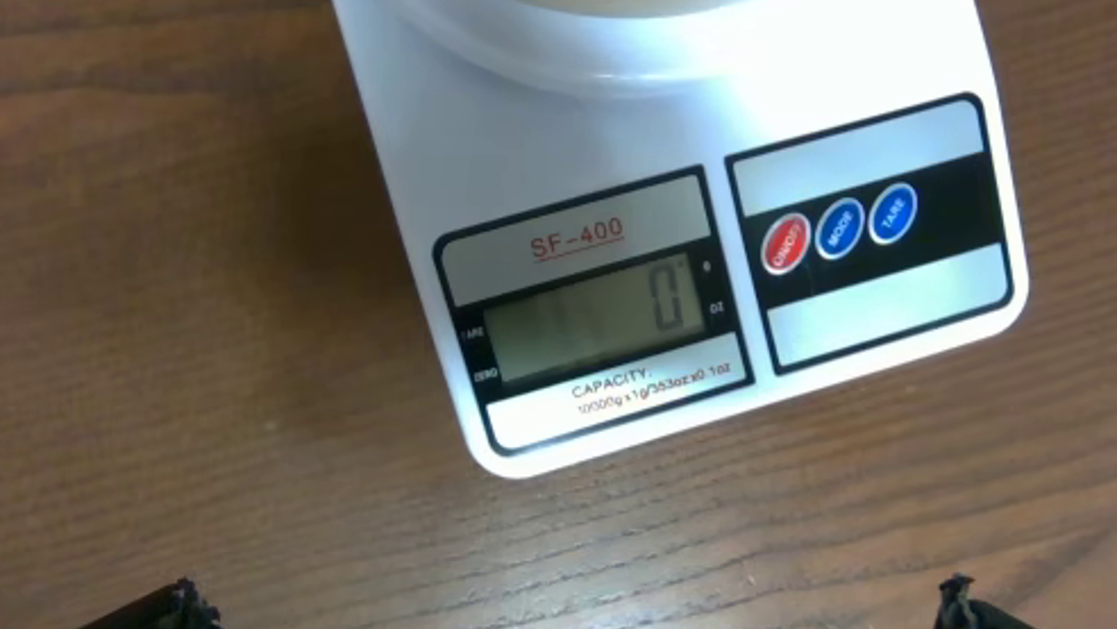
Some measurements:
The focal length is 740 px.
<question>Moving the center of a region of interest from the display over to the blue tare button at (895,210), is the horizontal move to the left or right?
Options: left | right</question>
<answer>right</answer>
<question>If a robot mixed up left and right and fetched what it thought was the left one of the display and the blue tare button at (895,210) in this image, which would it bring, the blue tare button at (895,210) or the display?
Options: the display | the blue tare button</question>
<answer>the blue tare button</answer>
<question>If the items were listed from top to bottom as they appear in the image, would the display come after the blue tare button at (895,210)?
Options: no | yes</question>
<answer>yes</answer>
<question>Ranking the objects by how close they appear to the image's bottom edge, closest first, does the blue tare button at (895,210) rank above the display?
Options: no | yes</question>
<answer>no</answer>
